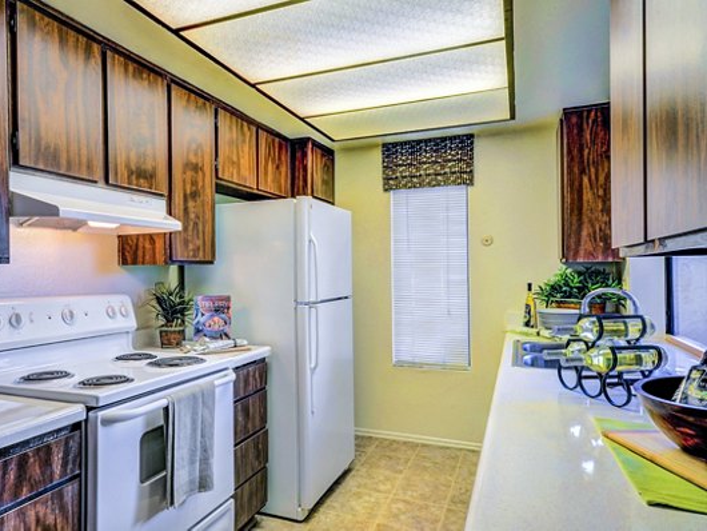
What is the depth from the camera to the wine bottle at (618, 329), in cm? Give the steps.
Opposite edges: (573, 328), (653, 327)
Physical span across the view ~ 26.7 cm
Span in the image = sqrt((653 - 573)**2 + (328 - 327)**2) = 80 px
Focal length ~ 490 px
Distance = focal length * physical span / span in the image = 490 * 26.7 / 80 = 163.5 cm
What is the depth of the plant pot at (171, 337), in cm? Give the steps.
Opposite edges: (159, 337), (185, 337)
Physical span across the view ~ 13.6 cm
Span in the image = 185 - 159 = 26 px
Distance = focal length * physical span / span in the image = 490 * 13.6 / 26 = 256.3 cm
